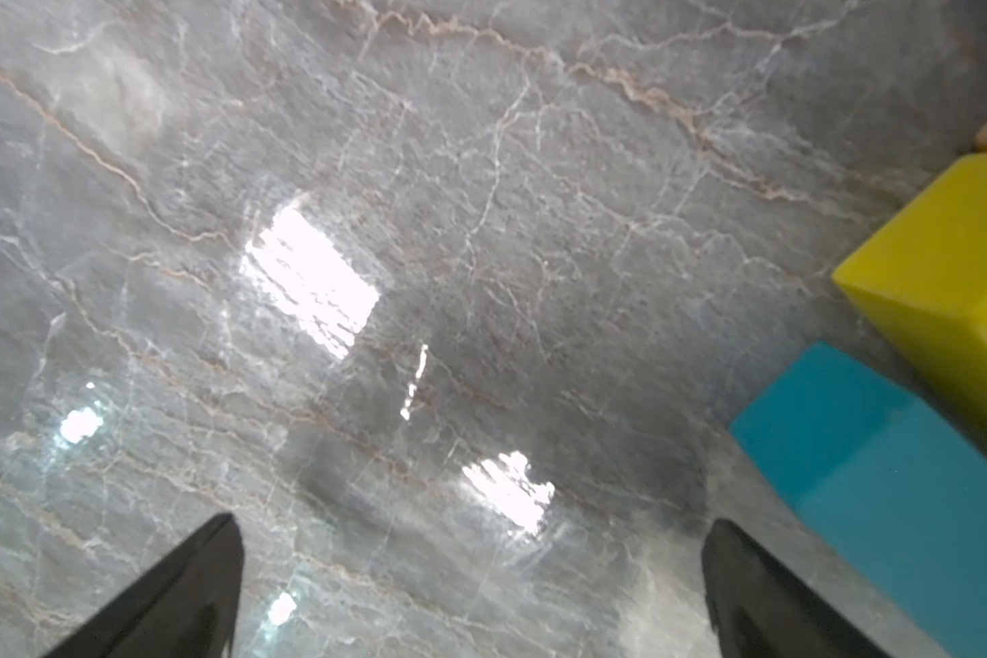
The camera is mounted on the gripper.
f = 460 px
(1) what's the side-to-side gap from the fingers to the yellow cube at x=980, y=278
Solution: About 2.8 in right.
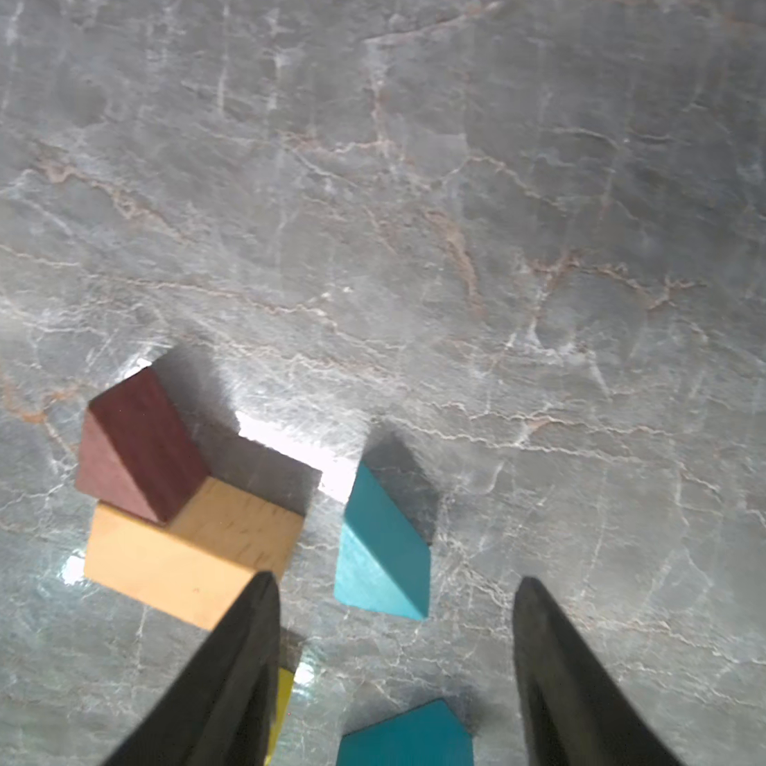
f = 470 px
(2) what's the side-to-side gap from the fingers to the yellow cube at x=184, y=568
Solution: About 2.6 in left.
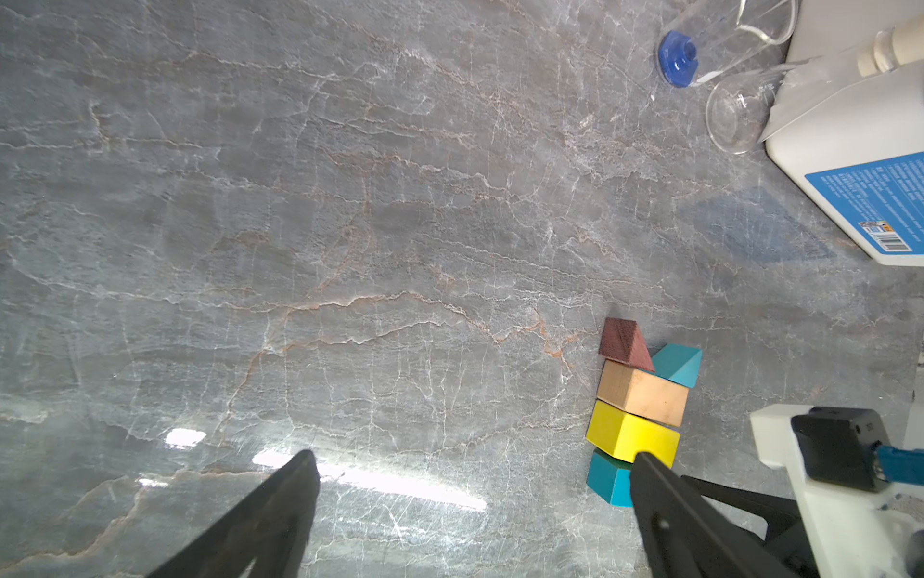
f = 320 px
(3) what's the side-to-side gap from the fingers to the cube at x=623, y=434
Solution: About 4.2 in right.
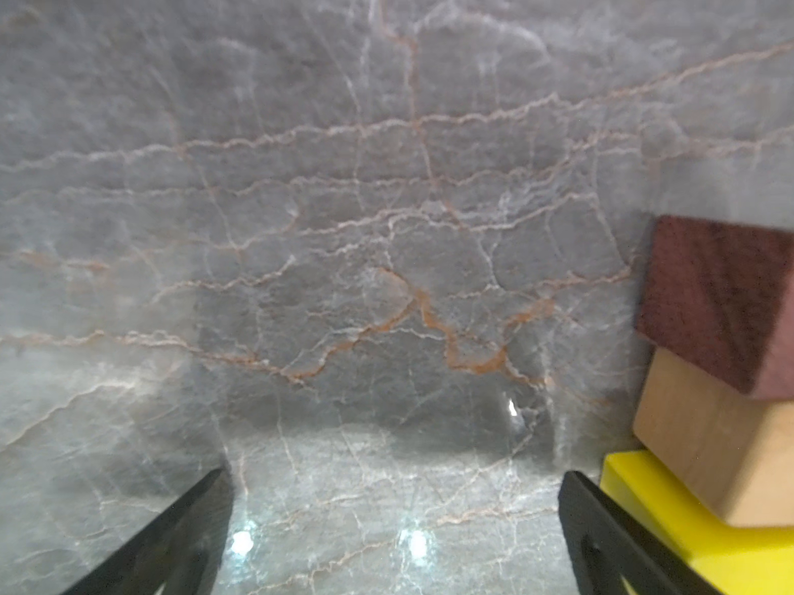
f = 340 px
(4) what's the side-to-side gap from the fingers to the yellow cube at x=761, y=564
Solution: About 3.1 in right.
